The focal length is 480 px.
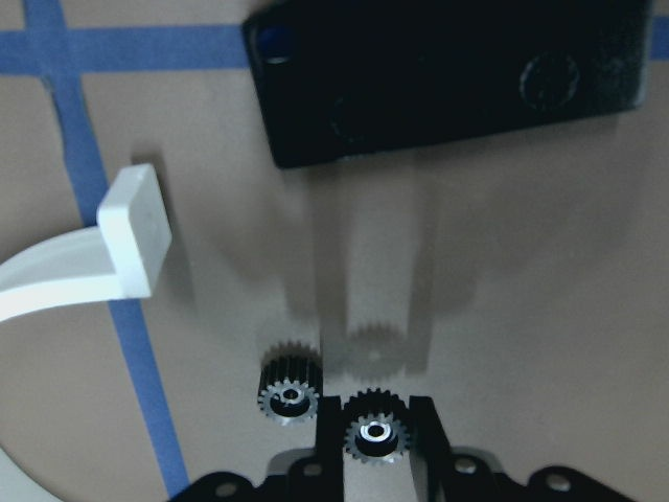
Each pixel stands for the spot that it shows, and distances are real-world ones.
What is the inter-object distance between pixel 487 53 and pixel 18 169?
12.3 cm

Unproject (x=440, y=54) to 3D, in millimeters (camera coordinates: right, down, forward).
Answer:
(23, -44, 108)

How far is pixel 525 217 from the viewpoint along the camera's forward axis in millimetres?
142

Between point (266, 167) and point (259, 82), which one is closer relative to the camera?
point (259, 82)

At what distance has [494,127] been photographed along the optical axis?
116 mm

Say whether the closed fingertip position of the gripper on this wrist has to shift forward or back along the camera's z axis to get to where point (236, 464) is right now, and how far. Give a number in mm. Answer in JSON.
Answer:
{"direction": "forward", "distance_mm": 32}

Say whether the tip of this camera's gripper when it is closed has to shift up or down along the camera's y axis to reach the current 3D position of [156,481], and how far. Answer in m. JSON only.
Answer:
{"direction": "down", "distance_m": 0.035}

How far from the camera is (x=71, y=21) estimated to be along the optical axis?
11.3 cm

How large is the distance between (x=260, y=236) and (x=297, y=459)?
0.061 meters

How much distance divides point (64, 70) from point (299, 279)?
8.3cm

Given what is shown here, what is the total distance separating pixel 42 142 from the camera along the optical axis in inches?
4.98

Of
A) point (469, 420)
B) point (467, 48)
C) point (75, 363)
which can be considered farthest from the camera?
point (469, 420)

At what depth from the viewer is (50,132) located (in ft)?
0.411

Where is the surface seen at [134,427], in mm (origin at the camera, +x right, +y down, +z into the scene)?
(-75, 65, 179)

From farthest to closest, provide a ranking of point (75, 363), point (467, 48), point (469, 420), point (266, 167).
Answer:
point (469, 420)
point (75, 363)
point (266, 167)
point (467, 48)

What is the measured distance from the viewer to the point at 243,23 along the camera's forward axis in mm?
114

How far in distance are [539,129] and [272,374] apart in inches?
4.28

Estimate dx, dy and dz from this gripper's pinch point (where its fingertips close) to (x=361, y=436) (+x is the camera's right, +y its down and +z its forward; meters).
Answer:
(-0.005, 0.000, -0.008)

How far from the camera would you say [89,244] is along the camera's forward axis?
133mm

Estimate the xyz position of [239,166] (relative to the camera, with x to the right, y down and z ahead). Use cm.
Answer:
(-2.6, -2.3, 13.1)

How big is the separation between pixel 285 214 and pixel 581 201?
0.280 feet

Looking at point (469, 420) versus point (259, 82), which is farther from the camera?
point (469, 420)

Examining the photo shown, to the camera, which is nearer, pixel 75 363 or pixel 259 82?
pixel 259 82

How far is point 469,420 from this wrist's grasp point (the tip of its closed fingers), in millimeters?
45

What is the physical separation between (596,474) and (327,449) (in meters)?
0.143

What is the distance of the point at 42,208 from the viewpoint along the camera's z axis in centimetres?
13.6

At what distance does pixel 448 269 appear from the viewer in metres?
0.150
